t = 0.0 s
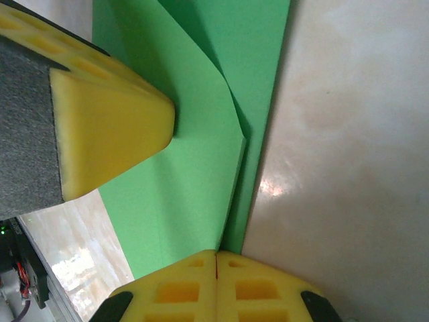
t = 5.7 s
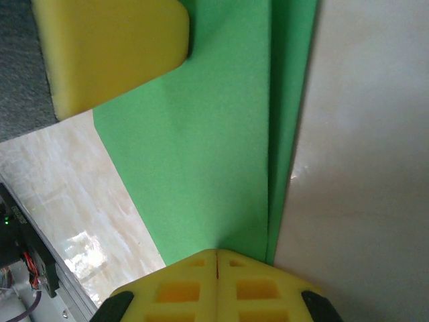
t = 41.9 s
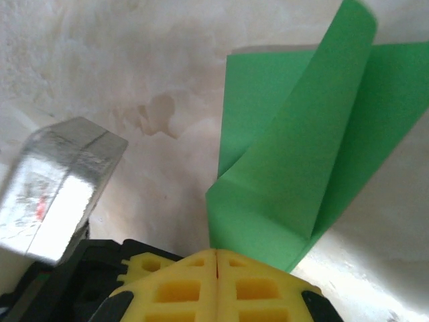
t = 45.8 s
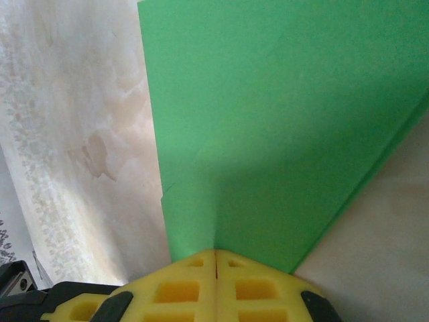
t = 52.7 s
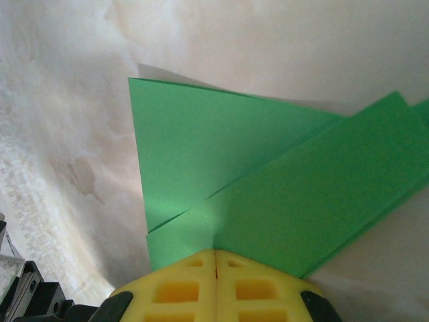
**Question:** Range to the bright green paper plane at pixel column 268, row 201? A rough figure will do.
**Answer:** 0.07m

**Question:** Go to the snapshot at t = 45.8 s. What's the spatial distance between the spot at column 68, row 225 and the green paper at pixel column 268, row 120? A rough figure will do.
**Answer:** 0.26m

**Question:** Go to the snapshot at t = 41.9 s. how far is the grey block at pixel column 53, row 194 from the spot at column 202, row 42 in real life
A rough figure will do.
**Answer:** 0.10m

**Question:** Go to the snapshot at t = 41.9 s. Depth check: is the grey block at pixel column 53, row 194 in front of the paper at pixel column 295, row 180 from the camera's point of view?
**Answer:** Yes

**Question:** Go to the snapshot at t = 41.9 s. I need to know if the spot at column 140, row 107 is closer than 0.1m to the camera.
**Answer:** No

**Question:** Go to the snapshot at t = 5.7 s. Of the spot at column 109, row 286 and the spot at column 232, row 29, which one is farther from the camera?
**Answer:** The spot at column 109, row 286

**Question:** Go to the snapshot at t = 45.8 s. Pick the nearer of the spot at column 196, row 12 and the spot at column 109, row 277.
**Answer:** The spot at column 196, row 12

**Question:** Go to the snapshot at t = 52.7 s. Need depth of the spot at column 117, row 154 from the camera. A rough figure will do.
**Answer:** 0.12m

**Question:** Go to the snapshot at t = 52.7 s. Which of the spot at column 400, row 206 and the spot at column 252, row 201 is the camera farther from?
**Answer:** The spot at column 252, row 201

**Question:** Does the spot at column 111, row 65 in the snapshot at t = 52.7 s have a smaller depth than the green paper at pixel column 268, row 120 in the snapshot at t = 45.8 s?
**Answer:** No

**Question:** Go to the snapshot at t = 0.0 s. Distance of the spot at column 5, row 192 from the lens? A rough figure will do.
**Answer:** 0.06m

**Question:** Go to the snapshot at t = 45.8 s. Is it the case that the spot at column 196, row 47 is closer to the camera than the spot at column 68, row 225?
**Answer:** Yes

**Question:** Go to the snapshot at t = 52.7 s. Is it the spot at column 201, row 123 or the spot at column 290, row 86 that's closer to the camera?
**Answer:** The spot at column 290, row 86

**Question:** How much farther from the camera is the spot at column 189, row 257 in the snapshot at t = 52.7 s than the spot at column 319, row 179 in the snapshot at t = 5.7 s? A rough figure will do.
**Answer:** 0.02m

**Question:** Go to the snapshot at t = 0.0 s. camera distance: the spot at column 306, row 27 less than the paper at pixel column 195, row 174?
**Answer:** Yes

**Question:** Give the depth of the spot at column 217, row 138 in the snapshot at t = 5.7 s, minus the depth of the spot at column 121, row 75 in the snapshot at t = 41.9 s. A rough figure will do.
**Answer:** -0.12m

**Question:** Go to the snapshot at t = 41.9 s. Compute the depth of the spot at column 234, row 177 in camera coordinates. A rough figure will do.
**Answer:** 0.13m

